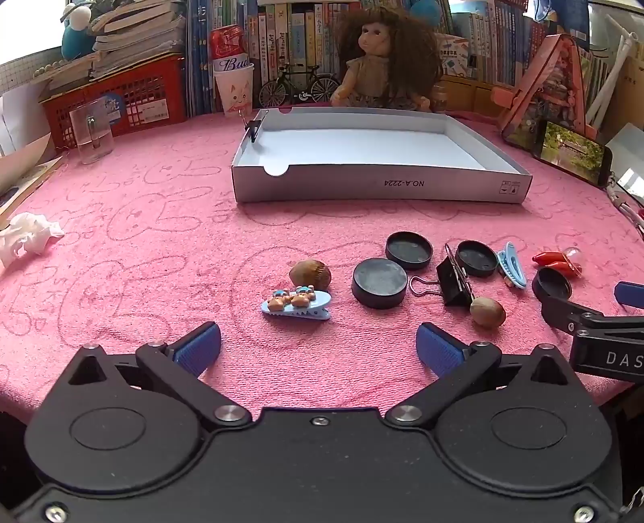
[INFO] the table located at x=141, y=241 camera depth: 21.5 cm
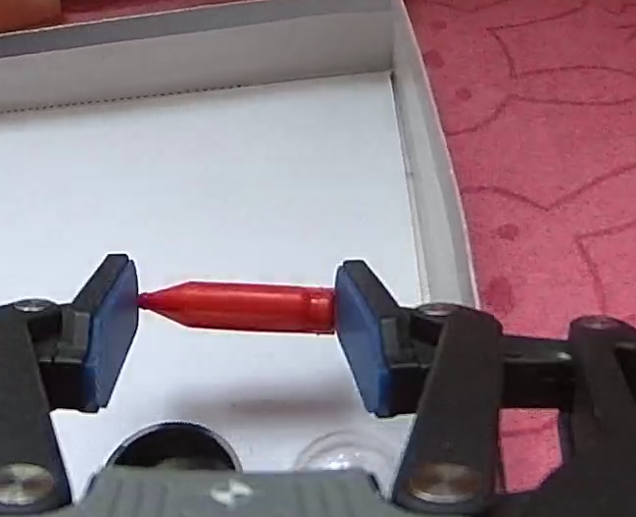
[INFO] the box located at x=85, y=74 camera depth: 25.1 cm
